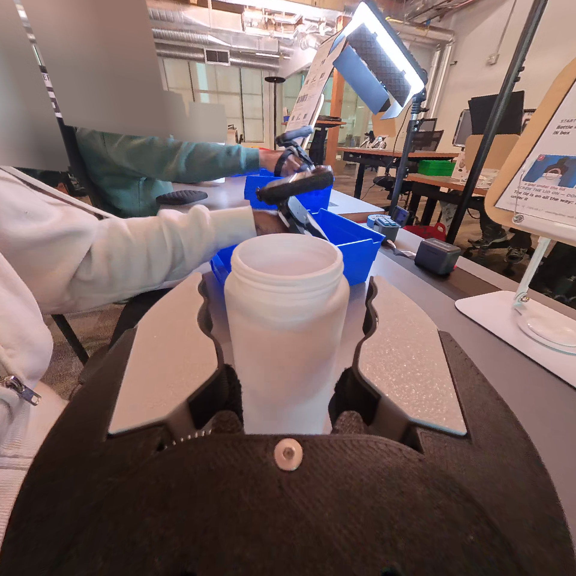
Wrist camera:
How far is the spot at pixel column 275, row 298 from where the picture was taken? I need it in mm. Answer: 113
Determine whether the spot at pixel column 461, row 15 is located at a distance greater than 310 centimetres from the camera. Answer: yes
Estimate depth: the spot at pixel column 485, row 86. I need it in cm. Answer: 396.3
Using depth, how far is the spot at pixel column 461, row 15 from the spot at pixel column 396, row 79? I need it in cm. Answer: 594.2
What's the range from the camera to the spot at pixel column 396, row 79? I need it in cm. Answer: 68.4
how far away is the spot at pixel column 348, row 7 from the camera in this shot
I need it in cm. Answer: 377.1
